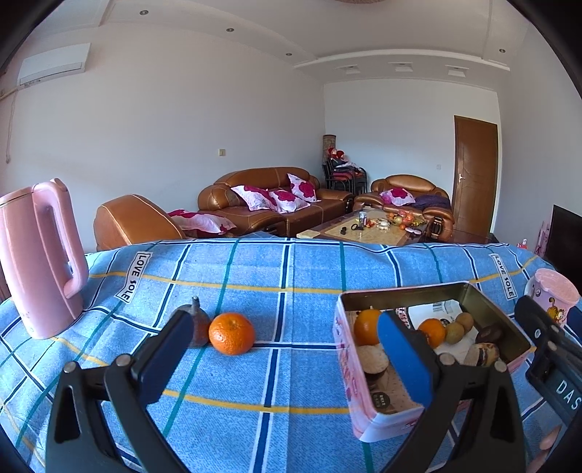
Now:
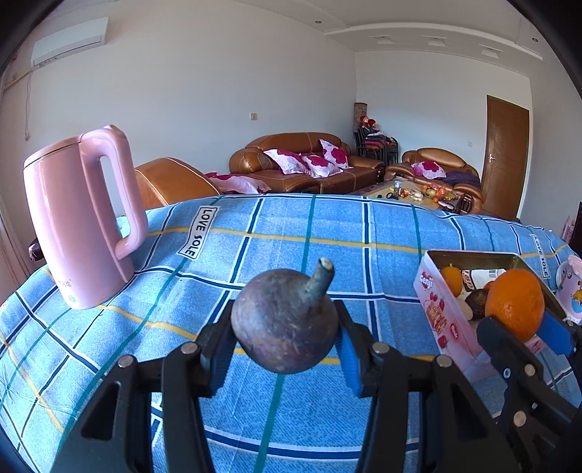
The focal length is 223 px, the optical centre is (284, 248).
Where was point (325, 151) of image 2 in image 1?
[292, 185]
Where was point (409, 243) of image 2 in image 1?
[332, 285]
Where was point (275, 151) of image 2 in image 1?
[242, 187]
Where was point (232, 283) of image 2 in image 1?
[154, 327]
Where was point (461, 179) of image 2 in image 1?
[430, 202]
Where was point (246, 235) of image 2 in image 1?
[171, 282]
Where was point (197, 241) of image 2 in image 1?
[132, 286]
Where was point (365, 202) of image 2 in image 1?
[287, 244]
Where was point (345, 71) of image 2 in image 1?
[314, 104]
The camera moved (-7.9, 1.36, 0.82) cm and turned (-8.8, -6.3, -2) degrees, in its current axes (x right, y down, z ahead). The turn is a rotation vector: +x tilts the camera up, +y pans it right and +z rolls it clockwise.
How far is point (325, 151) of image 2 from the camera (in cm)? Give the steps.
In image 1: (292, 185)
Lens distortion: too large to triangulate
Depth by eye ≈ 275.0 cm
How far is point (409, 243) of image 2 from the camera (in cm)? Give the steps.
In image 1: (332, 285)
Lens distortion: too large to triangulate
Depth by eye ≈ 26.8 cm
